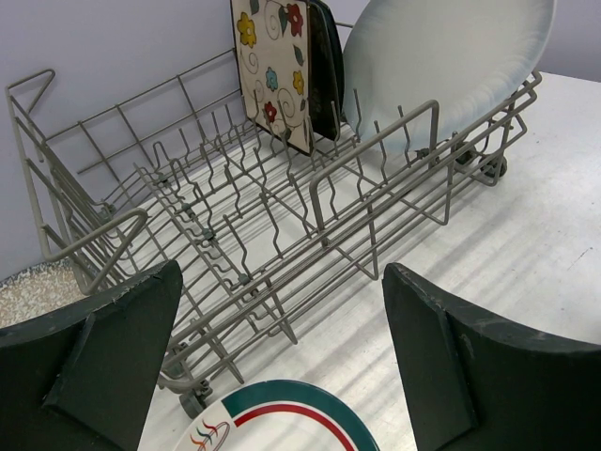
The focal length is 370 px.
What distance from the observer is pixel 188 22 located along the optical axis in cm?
57.0

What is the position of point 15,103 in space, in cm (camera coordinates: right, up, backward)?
(-35.4, 15.9, -46.5)

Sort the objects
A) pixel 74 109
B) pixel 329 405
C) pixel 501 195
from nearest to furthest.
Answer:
pixel 329 405, pixel 501 195, pixel 74 109

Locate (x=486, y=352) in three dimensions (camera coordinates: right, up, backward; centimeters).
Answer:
(3.7, -2.3, -6.9)

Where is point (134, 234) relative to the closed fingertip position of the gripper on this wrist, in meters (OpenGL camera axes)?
(-0.100, 0.013, -0.095)

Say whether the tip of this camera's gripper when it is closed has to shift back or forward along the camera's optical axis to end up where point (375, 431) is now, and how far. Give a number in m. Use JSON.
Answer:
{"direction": "forward", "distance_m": 0.174}

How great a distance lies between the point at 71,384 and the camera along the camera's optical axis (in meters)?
0.079

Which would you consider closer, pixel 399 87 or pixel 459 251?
pixel 459 251

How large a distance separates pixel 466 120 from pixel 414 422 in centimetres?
37.8

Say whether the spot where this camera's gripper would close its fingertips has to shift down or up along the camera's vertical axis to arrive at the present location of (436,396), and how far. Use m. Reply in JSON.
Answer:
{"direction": "down", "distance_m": 0.026}

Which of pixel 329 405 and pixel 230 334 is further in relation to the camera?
pixel 230 334

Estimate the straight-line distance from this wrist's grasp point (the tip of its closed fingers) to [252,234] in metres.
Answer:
0.376

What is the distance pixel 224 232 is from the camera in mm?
527

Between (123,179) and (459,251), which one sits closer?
(459,251)

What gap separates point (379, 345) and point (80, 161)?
0.523 m

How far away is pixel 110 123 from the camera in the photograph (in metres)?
0.579

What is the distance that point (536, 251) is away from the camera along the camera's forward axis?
1.342ft

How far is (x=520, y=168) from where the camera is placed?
50.2cm

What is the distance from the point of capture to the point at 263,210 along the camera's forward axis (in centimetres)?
54.0

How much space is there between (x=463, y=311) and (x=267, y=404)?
304mm

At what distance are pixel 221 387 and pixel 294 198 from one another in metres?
0.281

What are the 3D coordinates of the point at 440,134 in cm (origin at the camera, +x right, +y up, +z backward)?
(17.7, 11.3, -44.0)

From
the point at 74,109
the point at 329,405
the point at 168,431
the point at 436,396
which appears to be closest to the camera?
the point at 436,396

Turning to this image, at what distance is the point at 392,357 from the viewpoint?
14.37 inches

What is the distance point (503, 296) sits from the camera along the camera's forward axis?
38.2cm

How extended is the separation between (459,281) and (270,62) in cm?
40.9

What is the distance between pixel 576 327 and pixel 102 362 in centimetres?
40.8
